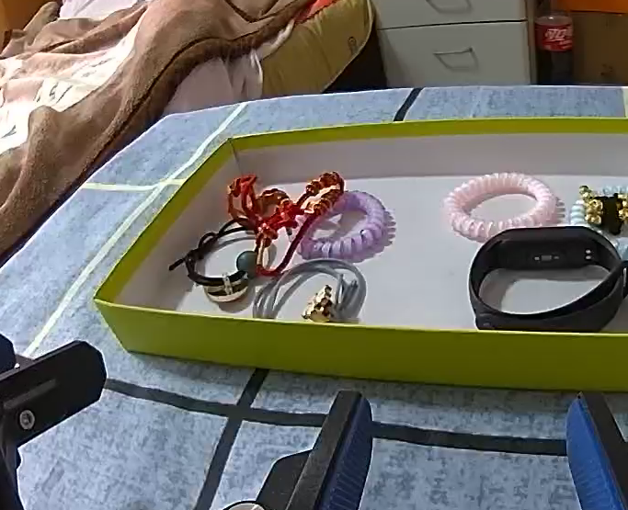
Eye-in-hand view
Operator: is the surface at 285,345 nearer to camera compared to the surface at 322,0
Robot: yes
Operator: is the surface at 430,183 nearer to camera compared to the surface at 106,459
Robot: no
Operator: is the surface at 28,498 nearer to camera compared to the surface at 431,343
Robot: no
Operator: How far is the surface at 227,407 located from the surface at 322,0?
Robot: 1232 mm
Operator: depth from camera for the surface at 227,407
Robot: 224 mm
